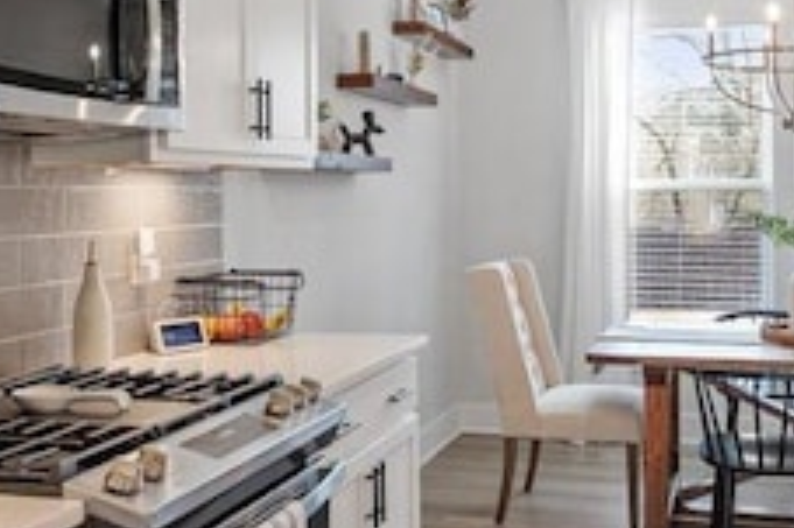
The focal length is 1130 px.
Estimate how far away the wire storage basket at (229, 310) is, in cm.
308.7
